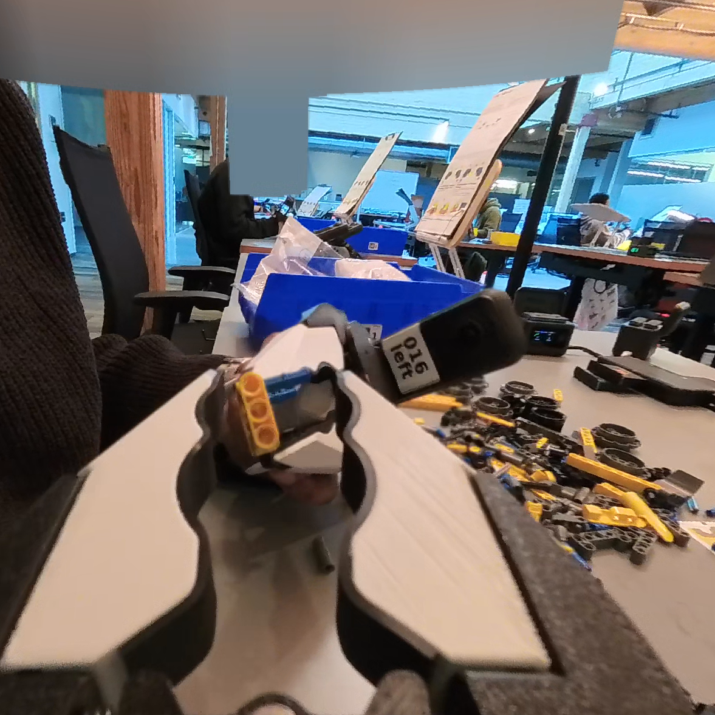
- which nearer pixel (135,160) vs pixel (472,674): pixel (472,674)
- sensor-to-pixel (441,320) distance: 30 cm
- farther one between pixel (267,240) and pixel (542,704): pixel (267,240)
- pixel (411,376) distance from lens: 32 cm
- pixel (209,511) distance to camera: 28 cm
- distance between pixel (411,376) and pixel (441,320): 4 cm
